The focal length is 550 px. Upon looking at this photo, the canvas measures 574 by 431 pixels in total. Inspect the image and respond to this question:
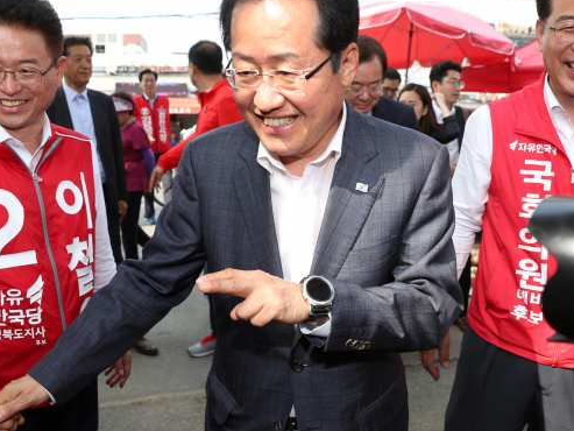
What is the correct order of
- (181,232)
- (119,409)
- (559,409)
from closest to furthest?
(181,232), (559,409), (119,409)

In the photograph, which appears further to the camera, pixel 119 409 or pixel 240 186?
pixel 119 409

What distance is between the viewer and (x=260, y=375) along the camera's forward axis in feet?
4.86

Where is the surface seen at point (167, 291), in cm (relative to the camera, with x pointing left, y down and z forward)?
(34, 21, 157)

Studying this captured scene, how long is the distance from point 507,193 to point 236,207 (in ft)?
3.40

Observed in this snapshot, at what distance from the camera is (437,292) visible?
1.38 m

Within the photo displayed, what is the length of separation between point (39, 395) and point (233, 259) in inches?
23.1

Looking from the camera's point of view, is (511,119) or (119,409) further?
(119,409)

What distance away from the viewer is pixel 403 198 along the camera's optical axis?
4.74ft

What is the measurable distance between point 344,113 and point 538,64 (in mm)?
7123

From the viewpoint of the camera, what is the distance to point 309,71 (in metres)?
1.36

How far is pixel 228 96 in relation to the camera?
3.79 metres

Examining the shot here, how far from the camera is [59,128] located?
210 cm

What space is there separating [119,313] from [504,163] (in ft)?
4.60

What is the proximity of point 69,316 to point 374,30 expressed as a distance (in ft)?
22.3

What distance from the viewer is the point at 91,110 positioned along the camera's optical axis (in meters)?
4.09

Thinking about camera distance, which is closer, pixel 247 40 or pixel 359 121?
pixel 247 40

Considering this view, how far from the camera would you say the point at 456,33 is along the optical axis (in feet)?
21.4

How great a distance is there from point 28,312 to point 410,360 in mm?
2911

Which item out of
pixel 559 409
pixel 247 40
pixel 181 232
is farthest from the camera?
pixel 559 409

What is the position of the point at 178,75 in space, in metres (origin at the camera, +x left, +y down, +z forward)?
(4.58, -5.95, 23.44)

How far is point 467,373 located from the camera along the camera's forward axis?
2.10 m

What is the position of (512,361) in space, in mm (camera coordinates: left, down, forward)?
(-805, 520, 1964)
